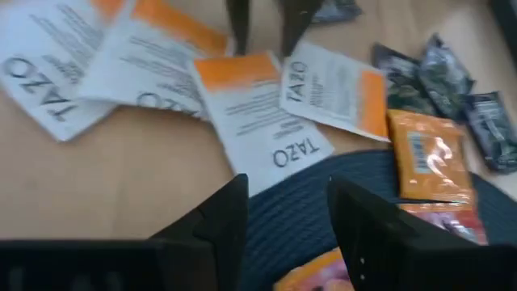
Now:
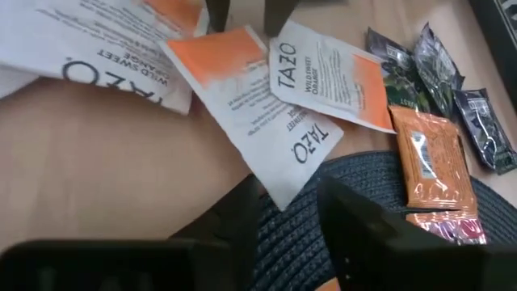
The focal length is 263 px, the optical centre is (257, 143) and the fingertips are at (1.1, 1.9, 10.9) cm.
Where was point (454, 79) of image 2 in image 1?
[461, 84]
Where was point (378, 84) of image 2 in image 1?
[380, 96]
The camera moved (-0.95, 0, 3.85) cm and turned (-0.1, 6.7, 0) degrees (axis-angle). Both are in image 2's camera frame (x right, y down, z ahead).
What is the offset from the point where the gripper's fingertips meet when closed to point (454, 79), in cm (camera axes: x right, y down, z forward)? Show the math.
Match in image 1: (461, 84)
Lens distortion: small
With the camera's turn undone = (461, 84) rotated by (0.1, -6.7, 0) degrees = (416, 88)
Shift in x = 416 - 454 = -38 px
Pixels from centre = 416 - 257 = 159 px
Depth = (focal length · move right - pixels from centre · move ahead) / shift = (263 · (-0.95) - 159 · 3.85) / (-38) = (-249.85 - 612.15) / (-38) = -862 / (-38) = 22.7 cm
Right of the camera ≈ 17.2 cm
Down from the camera ≈ -5.6 cm
Offset = (right, down, depth) - fingertips = (17.2, -5.6, 22.7) - (1.1, 1.9, 10.9) = (16.1, -7.5, 11.8) cm
If I closed now, would that point be between the fingertips? no
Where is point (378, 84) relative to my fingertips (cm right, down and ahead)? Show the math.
Match in image 1: (380, 96)
Lens distortion: small
With the camera's turn undone = (380, 96) rotated by (0.1, -6.7, 0) degrees = (344, 98)
Shift in x = 344 - 378 = -34 px
Pixels from centre = 344 - 257 = 87 px
Depth = (focal length · move right - pixels from centre · move ahead) / shift = (263 · (-0.95) - 87 · 3.85) / (-34) = (-249.85 - 334.95) / (-34) = -584.8 / (-34) = 17.2 cm
Right of the camera = (x - centre x) · depth / focal length = (378 - 257) · 17.2 / 263 = 7.9 cm
Down from the camera = (y - centre y) · depth / focal length = (84 - 143) · 17.2 / 263 = -3.9 cm
Offset = (right, down, depth) - fingertips = (7.9, -3.9, 17.2) - (1.1, 1.9, 10.9) = (6.8, -5.8, 6.3) cm
If I closed now, would that point be between the fingertips? no
